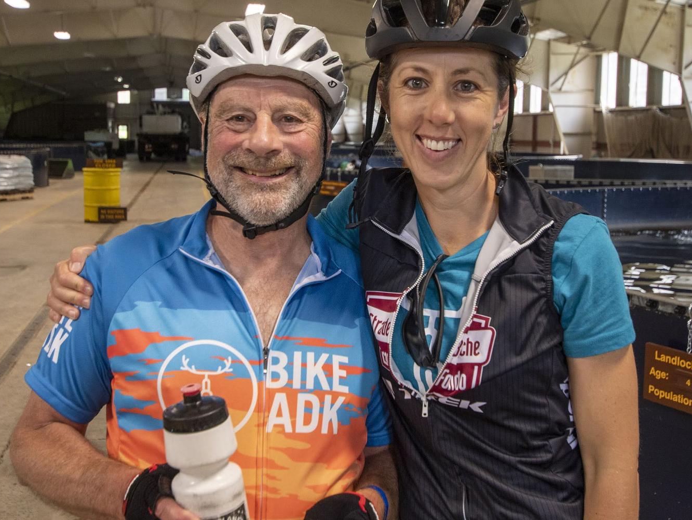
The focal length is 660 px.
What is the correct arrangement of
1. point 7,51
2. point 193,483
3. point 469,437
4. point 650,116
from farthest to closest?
point 7,51 → point 650,116 → point 469,437 → point 193,483

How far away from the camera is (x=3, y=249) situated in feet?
34.0

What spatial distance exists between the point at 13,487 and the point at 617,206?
5200 millimetres

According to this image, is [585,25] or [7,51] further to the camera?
[7,51]

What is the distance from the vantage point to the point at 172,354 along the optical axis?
188 cm

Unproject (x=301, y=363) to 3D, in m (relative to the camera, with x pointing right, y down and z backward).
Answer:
(-0.13, 0.30, -1.92)

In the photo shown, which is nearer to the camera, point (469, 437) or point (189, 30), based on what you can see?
point (469, 437)

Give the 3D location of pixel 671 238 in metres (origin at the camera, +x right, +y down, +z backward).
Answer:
(2.78, -0.18, -5.67)

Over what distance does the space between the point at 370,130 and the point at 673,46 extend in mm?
18024

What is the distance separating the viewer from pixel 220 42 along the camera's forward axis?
2.16 m

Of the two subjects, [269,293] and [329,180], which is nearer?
[269,293]

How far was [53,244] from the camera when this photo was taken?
10870 millimetres

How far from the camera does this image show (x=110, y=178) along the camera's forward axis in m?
13.3

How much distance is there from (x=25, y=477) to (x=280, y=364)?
789 millimetres

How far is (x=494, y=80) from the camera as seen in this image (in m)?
1.97

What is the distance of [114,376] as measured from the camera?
1908mm

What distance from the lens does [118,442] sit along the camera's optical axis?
1.94 m

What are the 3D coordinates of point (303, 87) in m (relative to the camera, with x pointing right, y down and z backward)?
(-0.14, -0.57, -2.18)

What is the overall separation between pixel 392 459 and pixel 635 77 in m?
26.7

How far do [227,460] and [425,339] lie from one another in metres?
0.72

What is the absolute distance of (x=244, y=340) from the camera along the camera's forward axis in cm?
191

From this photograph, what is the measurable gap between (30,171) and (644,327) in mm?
18034

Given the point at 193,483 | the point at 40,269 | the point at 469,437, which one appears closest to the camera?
the point at 193,483
